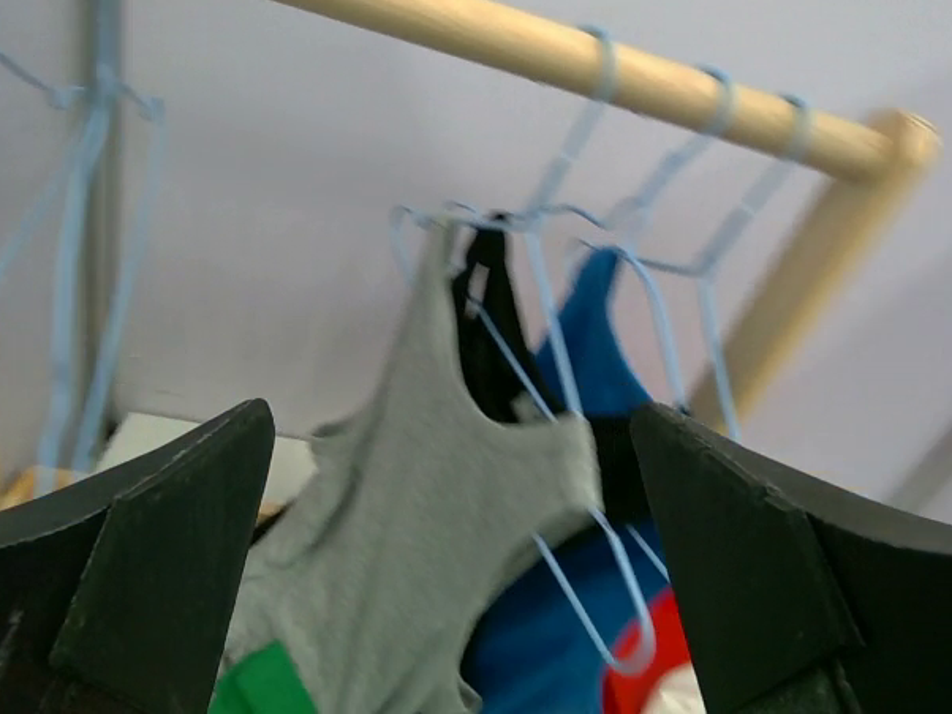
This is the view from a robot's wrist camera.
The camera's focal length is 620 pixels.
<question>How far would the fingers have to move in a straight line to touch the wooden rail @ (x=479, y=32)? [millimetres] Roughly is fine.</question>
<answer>Looks like 215 millimeters.</answer>
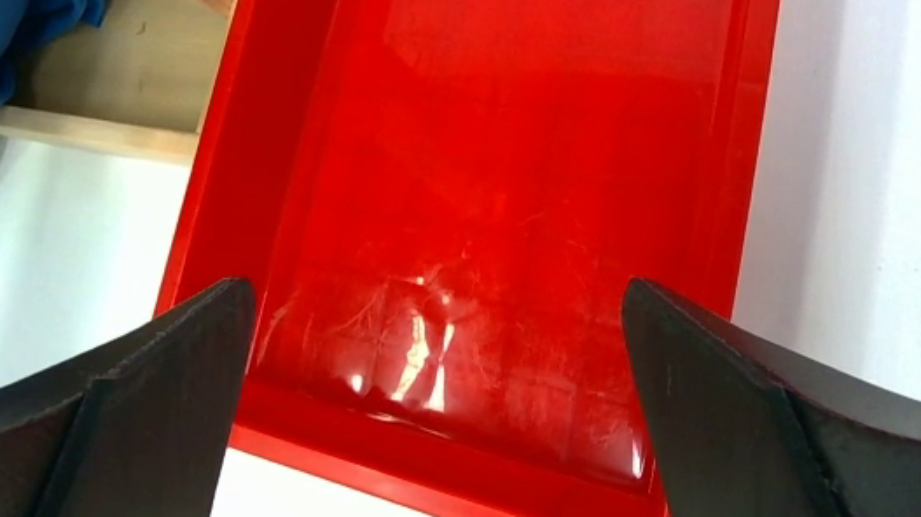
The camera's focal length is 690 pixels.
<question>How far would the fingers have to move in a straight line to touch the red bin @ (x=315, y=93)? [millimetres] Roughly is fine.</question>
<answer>Looks like 336 millimeters.</answer>
